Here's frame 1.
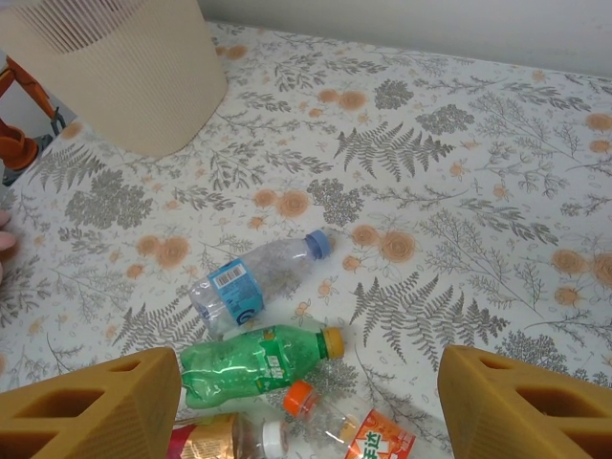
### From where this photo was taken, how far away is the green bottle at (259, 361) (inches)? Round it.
Approximately 14 inches.

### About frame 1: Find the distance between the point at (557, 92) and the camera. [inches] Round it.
Approximately 20 inches.

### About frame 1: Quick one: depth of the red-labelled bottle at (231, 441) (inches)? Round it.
Approximately 13 inches.

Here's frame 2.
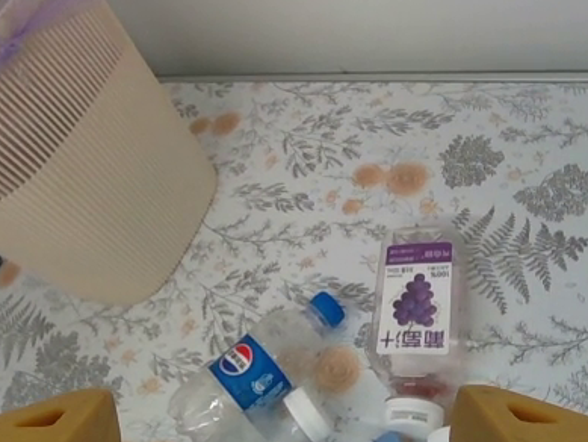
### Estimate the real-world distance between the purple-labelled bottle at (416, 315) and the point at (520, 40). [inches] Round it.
Approximately 13 inches.

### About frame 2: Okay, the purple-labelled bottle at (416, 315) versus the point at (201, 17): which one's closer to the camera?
The purple-labelled bottle at (416, 315).

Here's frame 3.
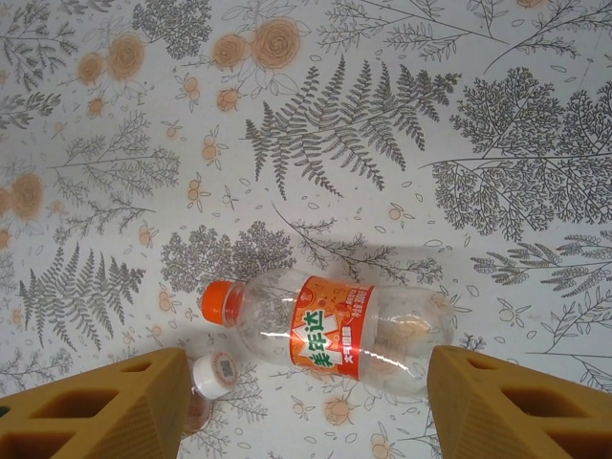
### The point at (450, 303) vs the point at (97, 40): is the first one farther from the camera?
No.

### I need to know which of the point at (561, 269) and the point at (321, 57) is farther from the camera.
The point at (321, 57).

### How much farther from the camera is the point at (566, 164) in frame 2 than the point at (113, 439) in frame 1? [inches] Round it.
18 inches.

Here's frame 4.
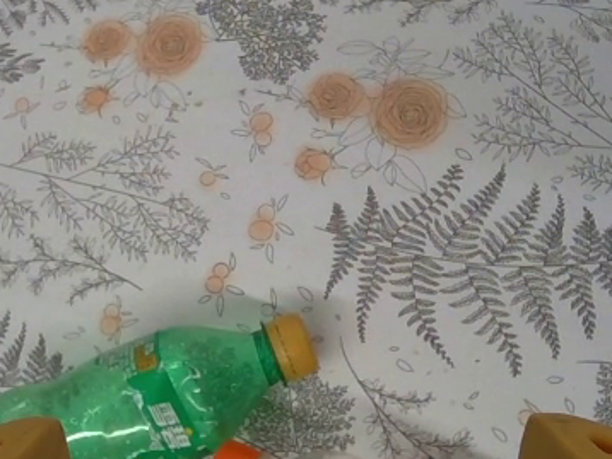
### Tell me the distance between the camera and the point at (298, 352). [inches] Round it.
Approximately 12 inches.

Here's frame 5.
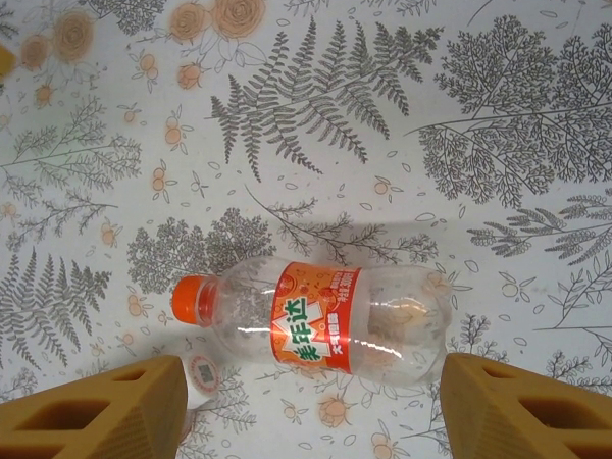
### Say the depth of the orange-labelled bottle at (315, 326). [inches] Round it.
Approximately 8 inches.

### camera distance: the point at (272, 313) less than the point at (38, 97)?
Yes.

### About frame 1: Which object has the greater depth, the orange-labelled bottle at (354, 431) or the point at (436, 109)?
The point at (436, 109).

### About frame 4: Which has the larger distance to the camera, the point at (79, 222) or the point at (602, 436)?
The point at (79, 222).

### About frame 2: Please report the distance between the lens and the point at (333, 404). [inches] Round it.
Approximately 19 inches.

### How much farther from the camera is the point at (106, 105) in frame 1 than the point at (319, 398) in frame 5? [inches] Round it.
9 inches.

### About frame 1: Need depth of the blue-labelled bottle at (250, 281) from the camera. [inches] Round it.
Approximately 15 inches.

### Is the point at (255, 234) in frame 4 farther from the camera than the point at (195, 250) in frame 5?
Yes.

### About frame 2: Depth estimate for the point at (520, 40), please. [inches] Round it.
Approximately 24 inches.

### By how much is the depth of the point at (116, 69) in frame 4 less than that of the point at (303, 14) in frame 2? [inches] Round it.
12 inches.

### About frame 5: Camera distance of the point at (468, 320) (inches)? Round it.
Approximately 9 inches.

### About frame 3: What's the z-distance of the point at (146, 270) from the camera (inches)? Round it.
Approximately 13 inches.

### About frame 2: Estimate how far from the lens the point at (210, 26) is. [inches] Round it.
Approximately 31 inches.

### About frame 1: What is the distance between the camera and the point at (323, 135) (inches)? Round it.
Approximately 21 inches.

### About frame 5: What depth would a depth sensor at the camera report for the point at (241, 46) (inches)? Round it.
Approximately 11 inches.

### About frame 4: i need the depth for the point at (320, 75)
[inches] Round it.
Approximately 14 inches.

